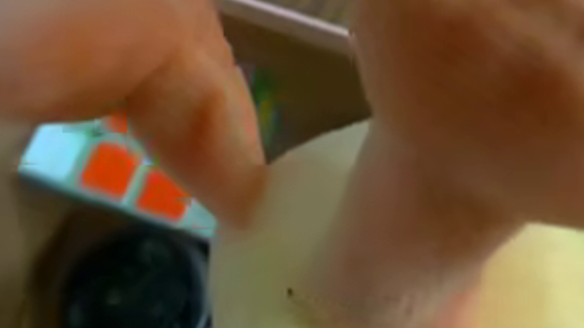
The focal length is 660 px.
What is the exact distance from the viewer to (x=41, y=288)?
261mm

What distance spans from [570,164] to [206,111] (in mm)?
42

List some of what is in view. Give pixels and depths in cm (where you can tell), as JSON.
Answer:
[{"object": "orange feet", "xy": [556, 81]}, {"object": "colour cube", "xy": [103, 161], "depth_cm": 21.4}]

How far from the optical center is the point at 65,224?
261mm

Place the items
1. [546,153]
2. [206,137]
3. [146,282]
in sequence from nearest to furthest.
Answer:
[546,153] < [206,137] < [146,282]

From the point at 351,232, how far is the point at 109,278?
0.186 meters

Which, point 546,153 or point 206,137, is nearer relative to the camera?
point 546,153

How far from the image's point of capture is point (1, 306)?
24.2cm

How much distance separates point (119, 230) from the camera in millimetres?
245

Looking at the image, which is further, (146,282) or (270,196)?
(146,282)

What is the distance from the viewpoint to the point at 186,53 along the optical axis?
0.075m

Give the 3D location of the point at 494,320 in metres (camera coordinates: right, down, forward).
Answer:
(0.021, 0.017, 0.067)

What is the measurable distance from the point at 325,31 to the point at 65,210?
0.134 metres

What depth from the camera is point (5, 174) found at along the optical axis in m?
0.217

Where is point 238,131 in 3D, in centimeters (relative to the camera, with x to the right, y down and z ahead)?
(-0.6, -0.4, 8.0)

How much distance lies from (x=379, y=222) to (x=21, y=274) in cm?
21.0

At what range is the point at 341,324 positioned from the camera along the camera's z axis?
70 mm

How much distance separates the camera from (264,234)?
8.0 cm
